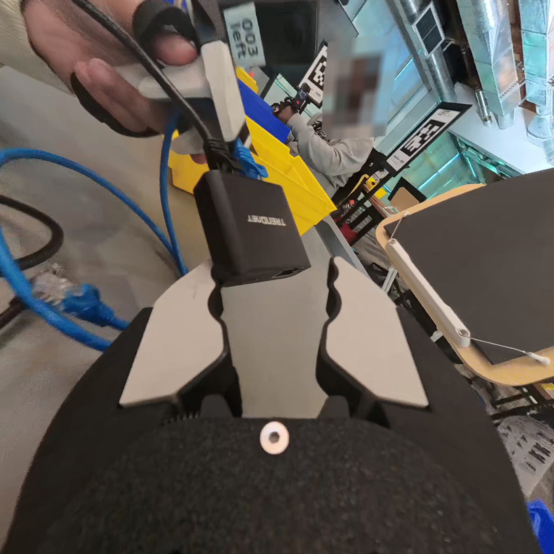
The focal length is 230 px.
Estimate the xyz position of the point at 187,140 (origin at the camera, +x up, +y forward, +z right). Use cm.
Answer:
(10.2, 17.3, -6.7)

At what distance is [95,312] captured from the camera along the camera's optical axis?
0.14 meters

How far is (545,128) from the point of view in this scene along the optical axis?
349.0 centimetres

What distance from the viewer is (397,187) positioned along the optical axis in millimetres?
2715

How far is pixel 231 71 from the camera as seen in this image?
13.6 cm

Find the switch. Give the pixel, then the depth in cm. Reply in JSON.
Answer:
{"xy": [252, 230], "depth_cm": 10.9}

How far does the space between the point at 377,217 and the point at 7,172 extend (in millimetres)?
2918

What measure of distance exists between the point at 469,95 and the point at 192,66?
7128mm

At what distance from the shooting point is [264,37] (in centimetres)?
20.3

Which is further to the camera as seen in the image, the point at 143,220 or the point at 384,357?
the point at 143,220

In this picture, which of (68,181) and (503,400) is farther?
(503,400)

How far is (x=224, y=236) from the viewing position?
0.334ft

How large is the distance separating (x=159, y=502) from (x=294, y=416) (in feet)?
0.71

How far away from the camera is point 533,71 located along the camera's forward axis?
9.603ft

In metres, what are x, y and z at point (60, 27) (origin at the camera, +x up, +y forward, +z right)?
(0.172, 0.160, -0.150)

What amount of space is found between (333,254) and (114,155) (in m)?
0.48

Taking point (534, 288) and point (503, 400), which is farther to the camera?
point (503, 400)

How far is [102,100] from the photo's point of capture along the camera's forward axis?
17.6cm
